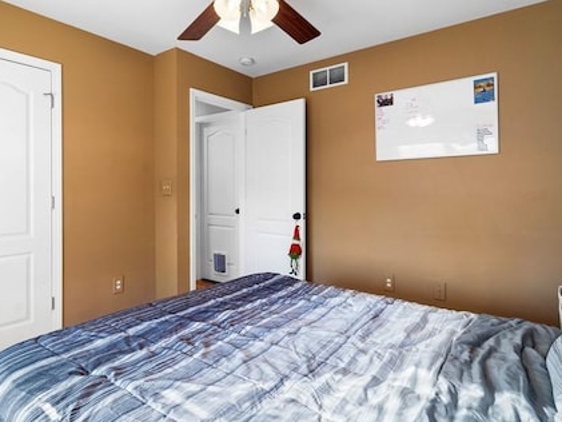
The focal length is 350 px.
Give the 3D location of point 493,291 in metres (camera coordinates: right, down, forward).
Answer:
(1.53, 0.58, 2.71)

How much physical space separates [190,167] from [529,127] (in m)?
2.62

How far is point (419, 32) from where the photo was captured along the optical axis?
9.33 feet

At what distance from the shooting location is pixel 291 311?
1.66m

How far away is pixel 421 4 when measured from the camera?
241cm

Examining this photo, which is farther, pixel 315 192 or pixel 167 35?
pixel 315 192

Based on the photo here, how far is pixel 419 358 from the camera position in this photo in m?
1.22

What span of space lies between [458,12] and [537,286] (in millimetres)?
1988

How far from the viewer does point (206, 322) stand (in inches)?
58.2

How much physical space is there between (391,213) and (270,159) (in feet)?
4.08

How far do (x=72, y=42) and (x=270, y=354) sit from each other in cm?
274

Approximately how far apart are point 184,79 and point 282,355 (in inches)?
104

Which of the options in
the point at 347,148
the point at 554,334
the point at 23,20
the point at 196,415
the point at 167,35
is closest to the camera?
the point at 196,415

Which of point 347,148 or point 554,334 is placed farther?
point 347,148

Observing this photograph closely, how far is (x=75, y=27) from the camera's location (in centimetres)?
258

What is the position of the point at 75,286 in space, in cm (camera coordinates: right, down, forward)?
(-161, 58, 267)

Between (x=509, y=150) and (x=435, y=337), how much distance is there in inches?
71.7

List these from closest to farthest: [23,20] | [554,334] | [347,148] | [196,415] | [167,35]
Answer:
[196,415]
[554,334]
[23,20]
[167,35]
[347,148]

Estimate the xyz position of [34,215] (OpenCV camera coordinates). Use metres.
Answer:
(-1.79, 0.03, 2.44)

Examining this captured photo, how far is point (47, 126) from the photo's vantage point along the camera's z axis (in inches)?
97.0

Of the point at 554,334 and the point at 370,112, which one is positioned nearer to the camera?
the point at 554,334

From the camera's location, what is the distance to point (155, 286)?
3.25 meters

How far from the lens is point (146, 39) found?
2828mm
